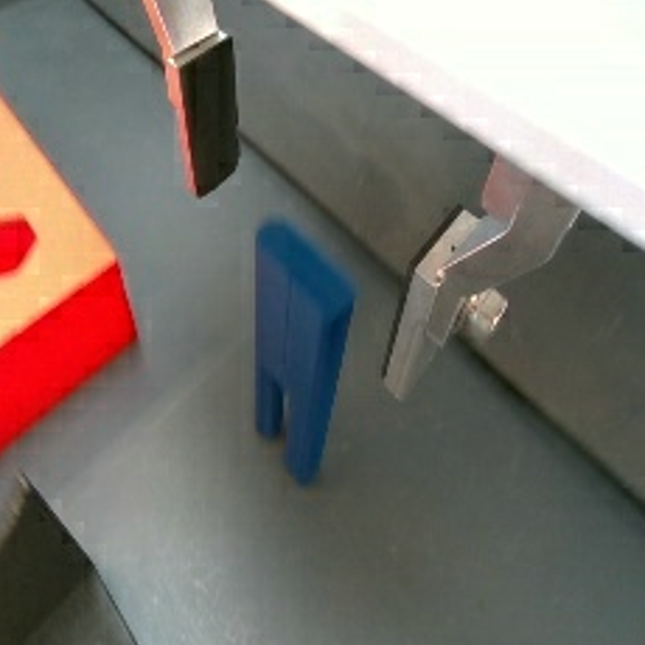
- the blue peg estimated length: 3.9 in.
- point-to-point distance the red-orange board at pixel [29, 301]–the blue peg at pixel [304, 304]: 5.4 in.
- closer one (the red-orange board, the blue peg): The blue peg.
